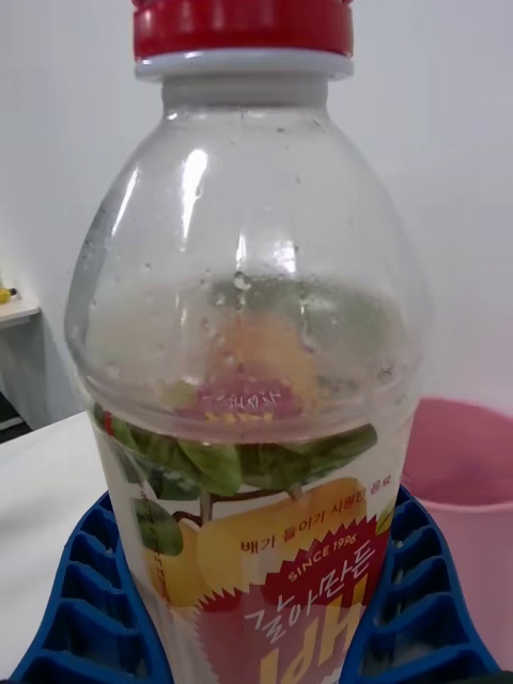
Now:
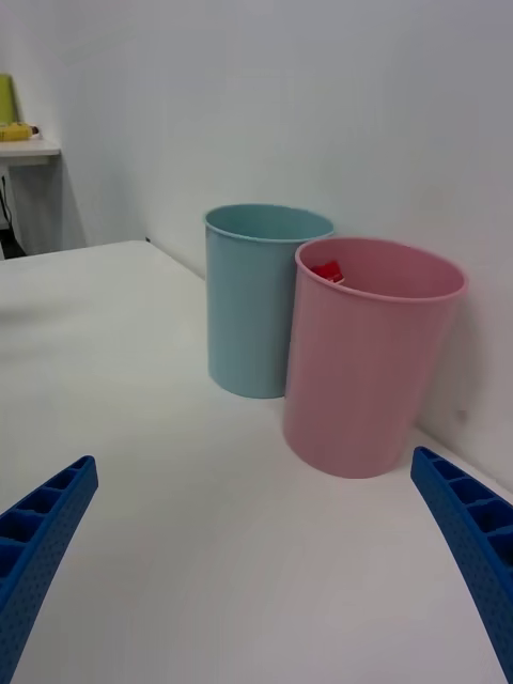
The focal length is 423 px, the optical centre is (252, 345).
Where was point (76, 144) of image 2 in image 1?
[55, 302]
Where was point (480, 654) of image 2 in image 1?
out of view
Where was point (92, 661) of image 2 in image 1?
out of view
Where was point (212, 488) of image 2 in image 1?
out of view
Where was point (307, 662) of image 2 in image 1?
out of view
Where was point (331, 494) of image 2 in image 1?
out of view
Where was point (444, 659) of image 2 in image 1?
out of view
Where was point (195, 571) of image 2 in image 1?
out of view
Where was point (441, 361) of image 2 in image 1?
out of view
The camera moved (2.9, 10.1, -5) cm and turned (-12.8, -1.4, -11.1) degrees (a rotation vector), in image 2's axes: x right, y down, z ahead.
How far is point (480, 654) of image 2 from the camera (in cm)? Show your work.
In image 1: out of view, so can't triangulate
Estimated depth: about 32.7 cm
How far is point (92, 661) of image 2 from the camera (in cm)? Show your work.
In image 1: out of view, so can't triangulate
Estimated depth: about 30.4 cm
